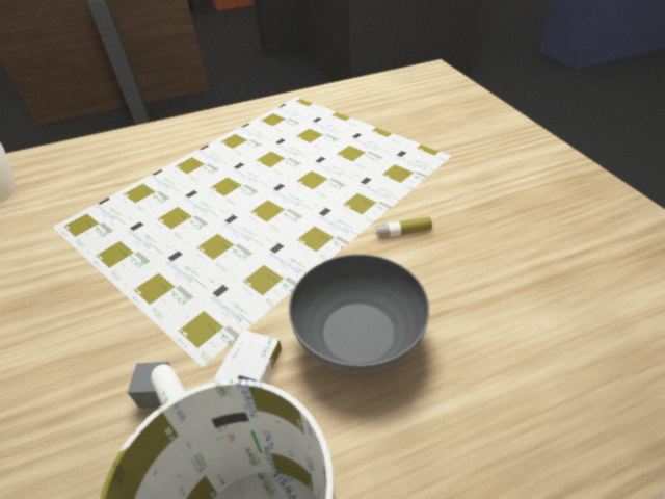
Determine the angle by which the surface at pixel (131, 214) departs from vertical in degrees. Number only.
90
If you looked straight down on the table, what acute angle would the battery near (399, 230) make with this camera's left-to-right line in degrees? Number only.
11
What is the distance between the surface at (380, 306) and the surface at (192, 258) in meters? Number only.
0.152
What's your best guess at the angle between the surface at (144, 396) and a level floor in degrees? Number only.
89
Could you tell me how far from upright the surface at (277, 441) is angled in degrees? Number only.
1
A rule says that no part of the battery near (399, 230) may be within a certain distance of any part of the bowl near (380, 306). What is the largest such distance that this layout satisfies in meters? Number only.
0.053
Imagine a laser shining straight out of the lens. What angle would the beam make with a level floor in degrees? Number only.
44
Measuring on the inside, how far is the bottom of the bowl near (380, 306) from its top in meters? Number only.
0.029
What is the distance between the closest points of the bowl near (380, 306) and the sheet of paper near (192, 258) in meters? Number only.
0.030
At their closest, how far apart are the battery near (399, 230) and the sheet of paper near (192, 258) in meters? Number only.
0.010
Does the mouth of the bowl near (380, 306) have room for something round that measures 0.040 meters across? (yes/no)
Yes
